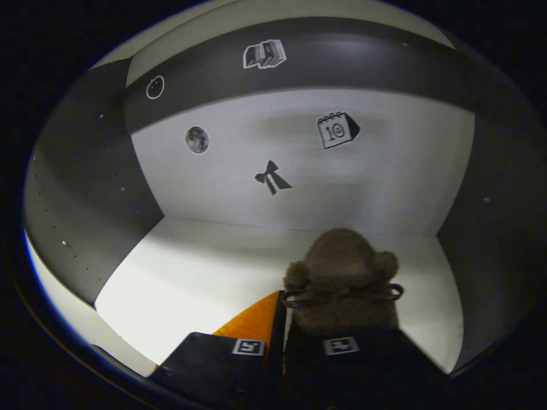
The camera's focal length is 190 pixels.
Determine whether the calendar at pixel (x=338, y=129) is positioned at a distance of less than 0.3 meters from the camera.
yes

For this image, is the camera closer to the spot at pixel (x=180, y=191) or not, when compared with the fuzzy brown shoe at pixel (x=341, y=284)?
no

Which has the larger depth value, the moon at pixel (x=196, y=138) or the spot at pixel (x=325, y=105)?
the moon at pixel (x=196, y=138)

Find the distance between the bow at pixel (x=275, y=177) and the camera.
0.212 meters

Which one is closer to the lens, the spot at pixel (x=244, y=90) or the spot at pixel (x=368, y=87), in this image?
the spot at pixel (x=368, y=87)

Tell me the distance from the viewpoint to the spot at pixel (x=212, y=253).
0.238 meters

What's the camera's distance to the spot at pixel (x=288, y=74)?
0.133 meters

